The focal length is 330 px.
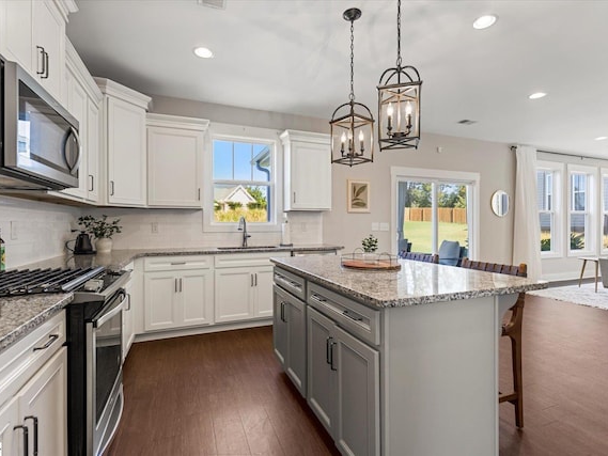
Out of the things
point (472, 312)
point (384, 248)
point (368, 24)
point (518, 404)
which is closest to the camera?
point (472, 312)

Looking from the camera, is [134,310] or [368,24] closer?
[368,24]

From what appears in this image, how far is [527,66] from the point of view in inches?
125

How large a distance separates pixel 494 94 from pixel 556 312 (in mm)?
3005

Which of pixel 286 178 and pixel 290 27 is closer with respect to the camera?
pixel 290 27

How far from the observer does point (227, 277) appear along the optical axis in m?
3.59

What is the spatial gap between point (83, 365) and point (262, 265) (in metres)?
2.41

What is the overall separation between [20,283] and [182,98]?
303 centimetres

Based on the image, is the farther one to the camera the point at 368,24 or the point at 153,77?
the point at 153,77

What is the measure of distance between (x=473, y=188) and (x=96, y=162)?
5.67 m

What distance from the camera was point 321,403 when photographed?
1.88 m

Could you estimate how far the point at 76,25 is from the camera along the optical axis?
96.3 inches

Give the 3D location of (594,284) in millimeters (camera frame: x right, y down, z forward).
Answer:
(5578, 1090, 6377)

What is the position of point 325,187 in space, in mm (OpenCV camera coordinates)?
(282, -537, 4385)

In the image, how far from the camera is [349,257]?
8.23 feet

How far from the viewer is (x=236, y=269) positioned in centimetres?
363

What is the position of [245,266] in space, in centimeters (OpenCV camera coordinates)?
(-65, 43, 367)

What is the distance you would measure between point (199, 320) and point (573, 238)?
25.6ft

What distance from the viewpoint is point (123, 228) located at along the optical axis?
3.67 metres

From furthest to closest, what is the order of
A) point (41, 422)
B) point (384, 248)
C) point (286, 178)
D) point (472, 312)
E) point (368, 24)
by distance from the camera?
point (384, 248) → point (286, 178) → point (368, 24) → point (472, 312) → point (41, 422)

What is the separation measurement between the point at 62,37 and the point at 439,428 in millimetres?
2929

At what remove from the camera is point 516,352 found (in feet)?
6.34

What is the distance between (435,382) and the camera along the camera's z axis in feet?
4.77
